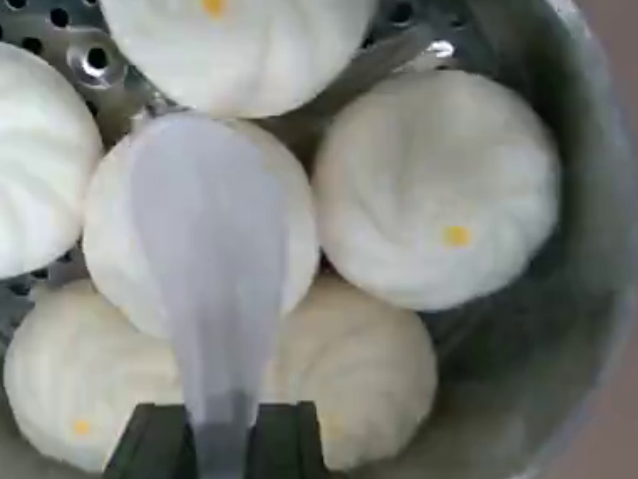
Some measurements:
Operator: The spoon at (210, 268) is less than 20 cm from camera, true?
1) Yes
2) No
Robot: 1)
Operator: The point at (411, 54) is less than 30 cm from camera, true?
1) No
2) Yes
Robot: 2)
Operator: The point at (111, 372) is less than 40 cm from camera, true?
1) Yes
2) No
Robot: 1)
